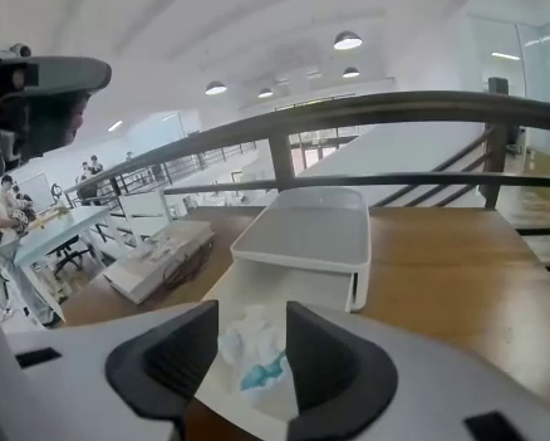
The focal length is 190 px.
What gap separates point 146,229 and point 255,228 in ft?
2.820

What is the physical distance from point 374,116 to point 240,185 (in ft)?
1.811

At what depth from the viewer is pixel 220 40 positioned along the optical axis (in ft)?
11.570

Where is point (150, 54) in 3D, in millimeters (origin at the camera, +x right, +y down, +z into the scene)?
(-3071, -4235, 3162)

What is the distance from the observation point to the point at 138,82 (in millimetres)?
3930

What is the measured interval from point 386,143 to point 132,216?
7.157 feet

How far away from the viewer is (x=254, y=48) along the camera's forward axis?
13.495 ft

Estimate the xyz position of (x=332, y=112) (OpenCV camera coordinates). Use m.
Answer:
(0.163, -0.293, 0.469)

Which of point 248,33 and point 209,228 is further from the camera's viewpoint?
point 248,33

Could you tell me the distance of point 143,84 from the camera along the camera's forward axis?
411.4 cm

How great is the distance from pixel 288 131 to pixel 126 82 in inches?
256.36

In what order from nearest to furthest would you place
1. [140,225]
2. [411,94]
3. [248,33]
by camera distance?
[411,94] < [140,225] < [248,33]

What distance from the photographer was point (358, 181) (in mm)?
576

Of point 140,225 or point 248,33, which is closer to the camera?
point 140,225

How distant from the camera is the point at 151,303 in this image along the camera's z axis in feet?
1.065

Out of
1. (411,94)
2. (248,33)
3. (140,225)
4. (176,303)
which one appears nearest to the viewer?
(176,303)

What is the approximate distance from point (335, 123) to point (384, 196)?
5.814ft

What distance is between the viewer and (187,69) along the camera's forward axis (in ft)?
14.065

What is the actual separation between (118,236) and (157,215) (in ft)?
2.966

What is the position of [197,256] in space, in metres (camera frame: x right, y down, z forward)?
(-0.194, 0.095, 0.451)

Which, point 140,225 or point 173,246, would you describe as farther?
point 140,225

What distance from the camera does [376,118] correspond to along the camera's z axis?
441mm

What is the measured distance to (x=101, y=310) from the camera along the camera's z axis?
0.996ft
